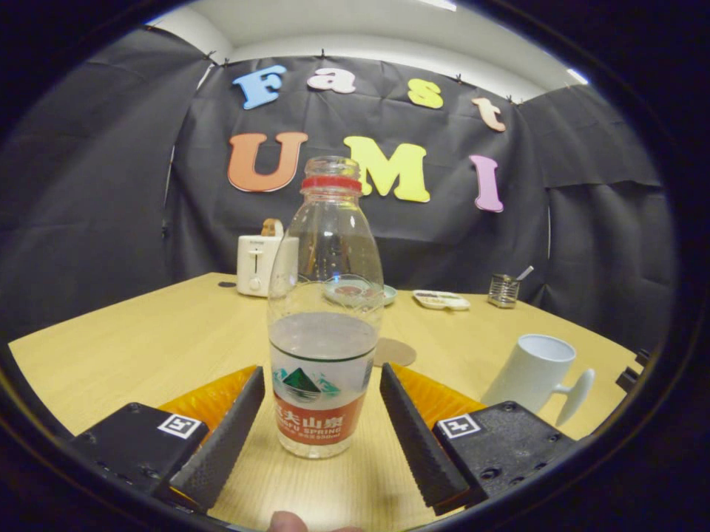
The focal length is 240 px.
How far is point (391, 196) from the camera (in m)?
0.835
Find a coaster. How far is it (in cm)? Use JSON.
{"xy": [395, 352], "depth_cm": 33.3}
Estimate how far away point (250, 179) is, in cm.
82.4
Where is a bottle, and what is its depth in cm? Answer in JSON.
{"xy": [326, 281], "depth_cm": 11.2}
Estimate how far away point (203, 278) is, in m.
0.707
